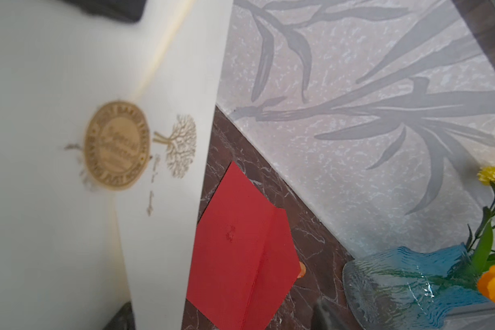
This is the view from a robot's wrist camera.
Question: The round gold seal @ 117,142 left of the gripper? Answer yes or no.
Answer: yes

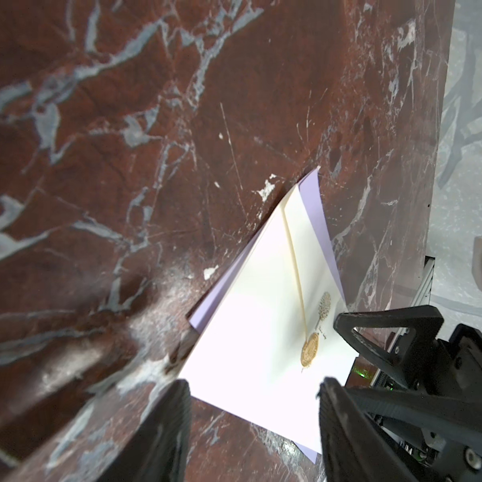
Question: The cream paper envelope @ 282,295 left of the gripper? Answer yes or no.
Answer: no

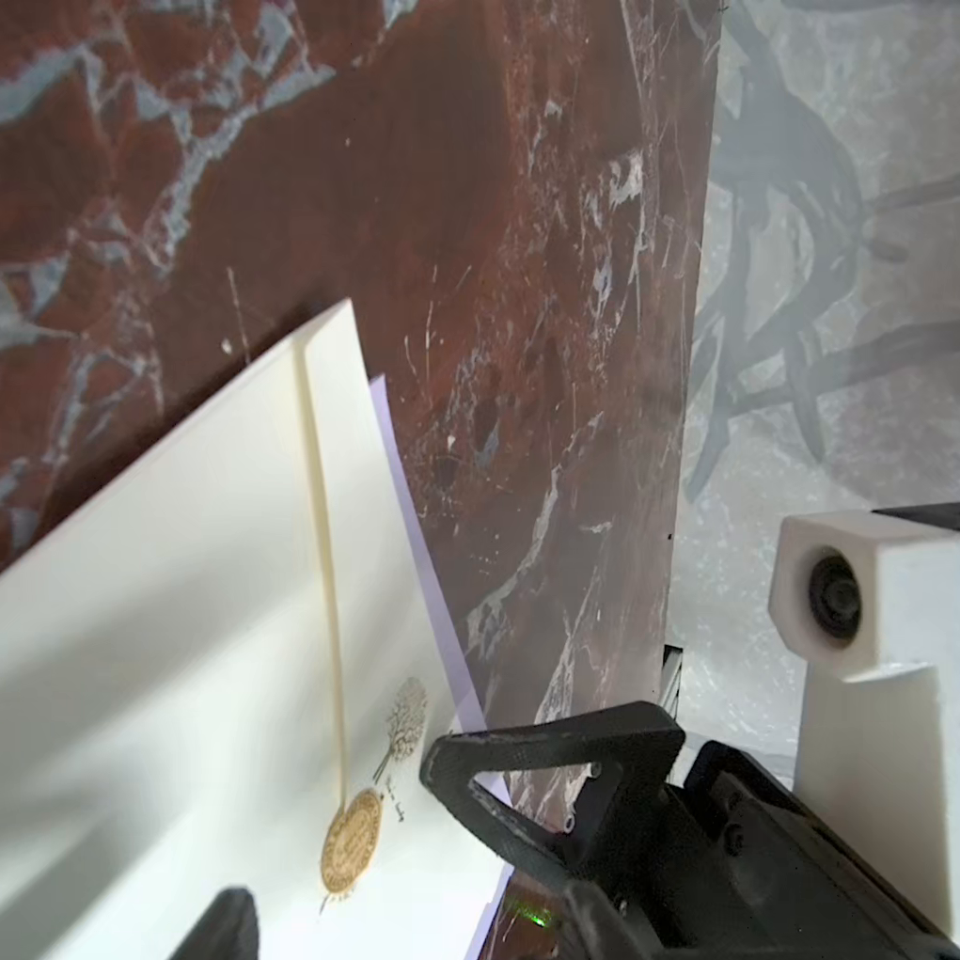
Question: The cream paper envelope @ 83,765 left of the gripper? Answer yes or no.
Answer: yes

